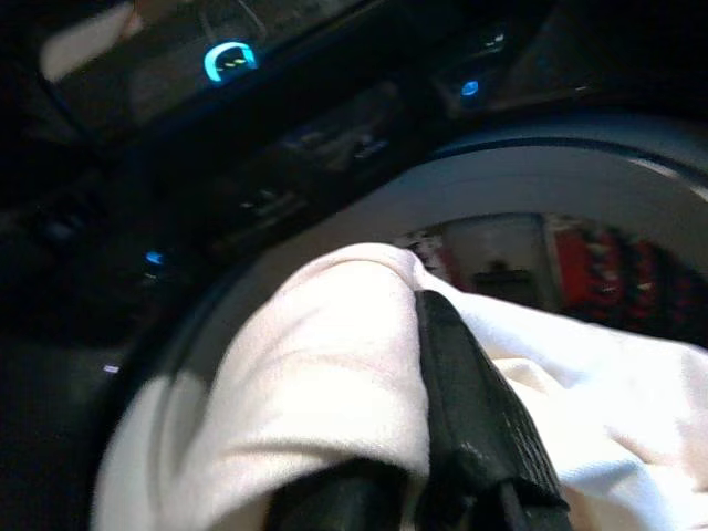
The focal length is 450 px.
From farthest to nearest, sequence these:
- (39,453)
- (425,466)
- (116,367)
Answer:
(116,367) → (39,453) → (425,466)

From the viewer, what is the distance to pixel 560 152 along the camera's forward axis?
1.297ft

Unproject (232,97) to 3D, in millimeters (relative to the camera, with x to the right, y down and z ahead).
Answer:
(-93, -124, 330)

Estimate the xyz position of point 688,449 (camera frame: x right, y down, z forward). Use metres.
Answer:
(0.070, 0.039, 0.095)

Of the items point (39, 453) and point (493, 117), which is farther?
point (493, 117)

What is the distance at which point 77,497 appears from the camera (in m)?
0.276

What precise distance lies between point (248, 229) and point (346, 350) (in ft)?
1.212

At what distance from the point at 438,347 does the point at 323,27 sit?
1.062ft

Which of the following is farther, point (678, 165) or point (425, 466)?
point (678, 165)

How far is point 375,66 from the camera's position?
35.4 centimetres

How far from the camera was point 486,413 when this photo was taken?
0.061 meters

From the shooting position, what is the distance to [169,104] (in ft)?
1.094

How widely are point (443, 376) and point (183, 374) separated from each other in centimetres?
36.9

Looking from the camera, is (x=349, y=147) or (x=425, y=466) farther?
(x=349, y=147)

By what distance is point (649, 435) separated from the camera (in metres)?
0.096

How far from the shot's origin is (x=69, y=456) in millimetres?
290

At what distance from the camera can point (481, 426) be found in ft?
0.195

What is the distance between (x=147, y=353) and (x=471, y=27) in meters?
0.377

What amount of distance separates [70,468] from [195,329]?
0.482 feet

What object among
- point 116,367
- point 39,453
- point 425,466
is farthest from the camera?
point 116,367

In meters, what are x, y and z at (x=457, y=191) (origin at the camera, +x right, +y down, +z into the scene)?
(0.099, -0.075, 0.454)

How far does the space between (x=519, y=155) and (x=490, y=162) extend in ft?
0.087

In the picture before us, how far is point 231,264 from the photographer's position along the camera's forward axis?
42.9cm
